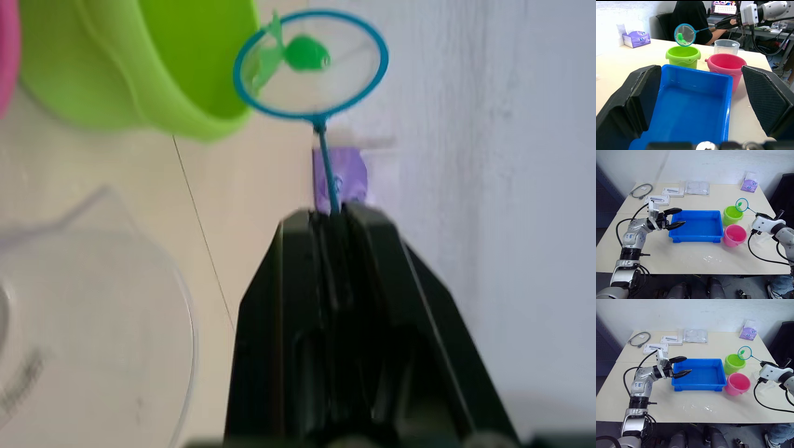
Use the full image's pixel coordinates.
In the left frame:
How much distance separates the camera from the spot at pixel 163,96? Use cm. Use a full sentence. -> The image puts the spot at pixel 163,96 at a depth of 13.8 cm.
How much distance separates the camera from the green fish seen at 305,53? Use cm. Use a full sentence. -> The image puts the green fish seen at 305,53 at a depth of 15.4 cm.
How much distance separates the camera from the spot at pixel 45,110? Use cm. Use a full sentence. -> The image puts the spot at pixel 45,110 at a depth of 17.2 cm.
How much distance separates the camera from the spot at pixel 459,20? Use cm. Use a full sentence. -> The image puts the spot at pixel 459,20 at a depth of 57.0 cm.
